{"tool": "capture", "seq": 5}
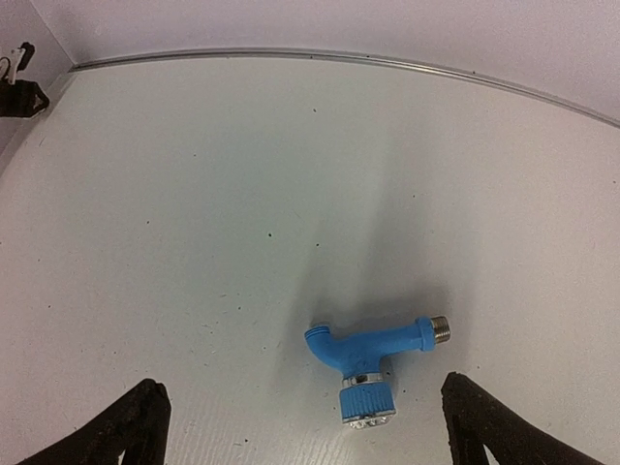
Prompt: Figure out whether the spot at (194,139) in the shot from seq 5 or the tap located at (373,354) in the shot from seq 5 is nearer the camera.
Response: Closer: the tap located at (373,354) in the shot from seq 5

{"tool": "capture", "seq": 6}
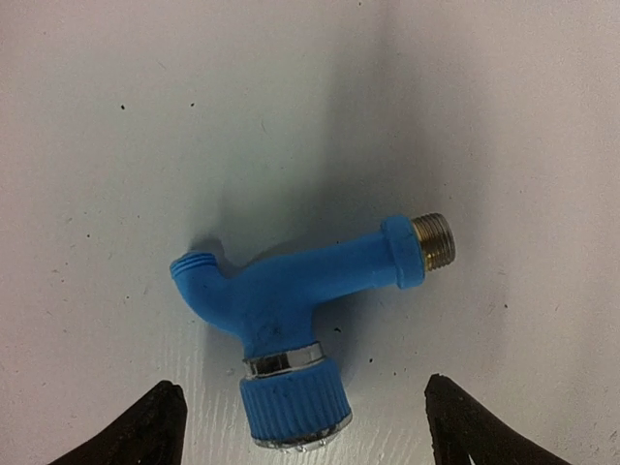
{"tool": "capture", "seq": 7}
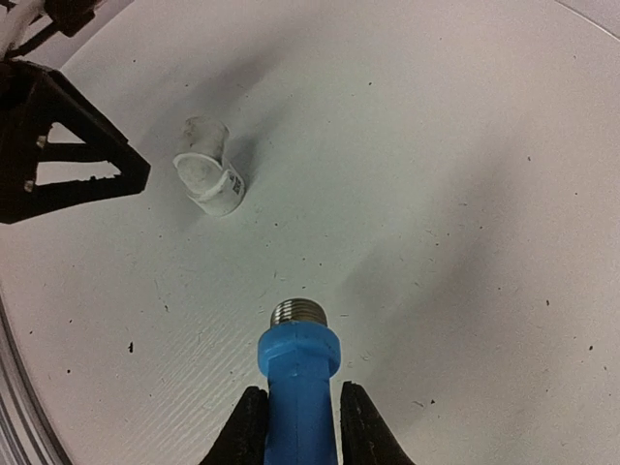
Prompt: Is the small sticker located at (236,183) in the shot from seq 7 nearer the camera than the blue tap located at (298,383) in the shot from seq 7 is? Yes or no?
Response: No.

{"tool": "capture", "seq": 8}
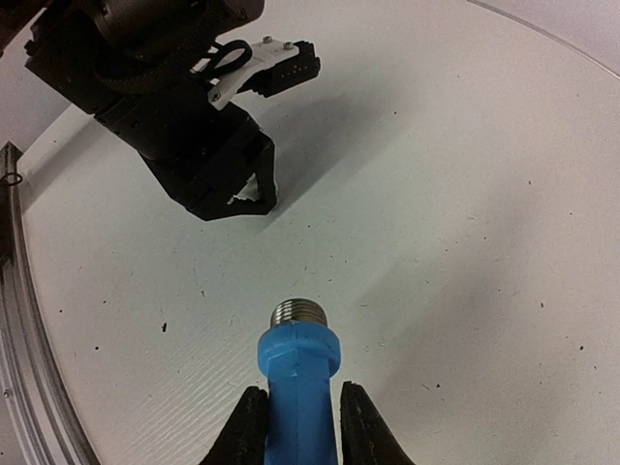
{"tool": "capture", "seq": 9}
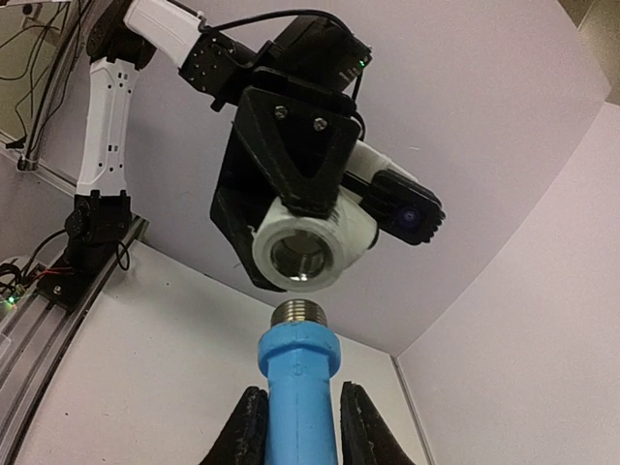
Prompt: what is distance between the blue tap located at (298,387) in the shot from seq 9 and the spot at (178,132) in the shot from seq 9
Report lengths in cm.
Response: I'd say 59.2 centimetres.

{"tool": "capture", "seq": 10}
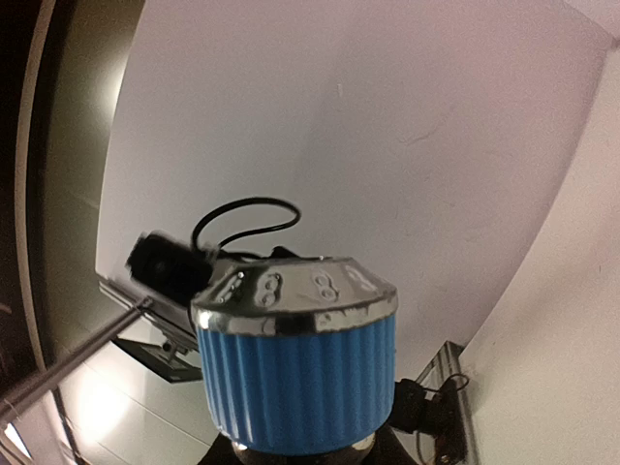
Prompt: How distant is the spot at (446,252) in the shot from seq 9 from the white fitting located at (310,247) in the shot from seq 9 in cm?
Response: ~69.8 centimetres

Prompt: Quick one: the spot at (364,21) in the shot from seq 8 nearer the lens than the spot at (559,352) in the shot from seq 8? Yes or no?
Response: No.

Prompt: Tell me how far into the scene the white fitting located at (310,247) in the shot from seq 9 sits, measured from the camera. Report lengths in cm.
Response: Maybe 13.5 centimetres.

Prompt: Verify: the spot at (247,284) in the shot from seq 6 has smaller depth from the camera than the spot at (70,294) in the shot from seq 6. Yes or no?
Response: Yes.

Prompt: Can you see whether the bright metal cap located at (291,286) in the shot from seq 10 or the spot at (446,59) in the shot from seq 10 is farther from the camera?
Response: The spot at (446,59) in the shot from seq 10 sits farther back.

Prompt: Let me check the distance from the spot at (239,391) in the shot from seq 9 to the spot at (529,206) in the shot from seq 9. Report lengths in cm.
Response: Best guess: 78.4 centimetres.

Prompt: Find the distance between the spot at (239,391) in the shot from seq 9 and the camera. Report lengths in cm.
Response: Estimated at 49.0 centimetres.

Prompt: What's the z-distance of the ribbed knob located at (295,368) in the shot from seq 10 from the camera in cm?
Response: About 5.1 centimetres.

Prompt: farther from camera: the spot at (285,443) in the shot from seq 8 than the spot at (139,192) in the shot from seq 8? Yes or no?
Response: No.

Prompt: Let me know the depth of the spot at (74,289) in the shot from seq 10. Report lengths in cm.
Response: The camera is 151.5 centimetres from the spot at (74,289) in the shot from seq 10.

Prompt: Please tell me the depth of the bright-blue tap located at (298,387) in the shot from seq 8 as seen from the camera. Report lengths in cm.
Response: I'd say 8.3 centimetres.

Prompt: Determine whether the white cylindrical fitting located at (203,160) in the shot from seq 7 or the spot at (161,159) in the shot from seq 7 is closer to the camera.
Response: Should be the white cylindrical fitting located at (203,160) in the shot from seq 7.

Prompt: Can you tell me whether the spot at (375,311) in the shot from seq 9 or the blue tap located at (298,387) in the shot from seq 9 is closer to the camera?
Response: Should be the blue tap located at (298,387) in the shot from seq 9.

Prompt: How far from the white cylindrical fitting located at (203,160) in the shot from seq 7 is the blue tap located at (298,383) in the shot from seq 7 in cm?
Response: 15.6 centimetres or so.

